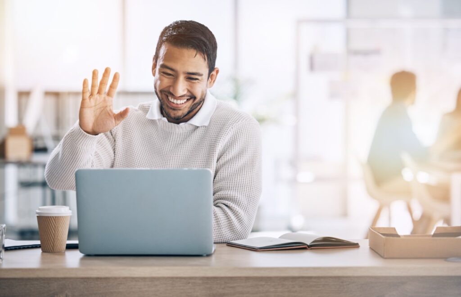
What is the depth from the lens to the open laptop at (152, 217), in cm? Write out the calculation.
Opposite edges: (76, 210), (212, 211)
Physical span parallel to the image plane ≈ 32.5 cm
Apparent span = √((212 − 76)² + (211 − 210)²) = 136 px
Focal length ≈ 1000 px
Depth = focal length × physical span / apparent span = 1000 × 32.5 / 136 = 239.0 cm
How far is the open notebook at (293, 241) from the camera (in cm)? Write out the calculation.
Opposite edges: (227, 245), (352, 241)
Physical span parallel to the image plane ≈ 32.6 cm
Apparent span = √((352 − 227)² + (245 − 241)²) = 125 px
Depth = focal length × physical span / apparent span = 1000 × 32.6 / 125 = 260.8 cm
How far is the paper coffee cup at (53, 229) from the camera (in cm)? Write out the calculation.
Opposite edges: (53, 205), (53, 253)
Physical span parallel to the image plane ≈ 12.0 cm
Apparent span = 253 − 205 = 48 px
Depth = focal length × physical span / apparent span = 1000 × 12.0 / 48 = 250.0 cm
